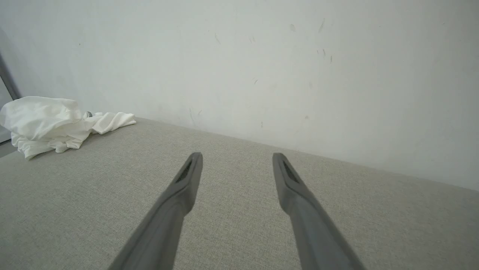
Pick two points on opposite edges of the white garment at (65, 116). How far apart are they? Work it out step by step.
Real size ≈ 11.7 cm
Edges: (62, 98), (73, 148)
Size in the image = √((73 - 62)² + (148 - 98)²) = 51 px
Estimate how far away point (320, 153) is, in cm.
53.3
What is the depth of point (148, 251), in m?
0.060
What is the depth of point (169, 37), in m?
0.559
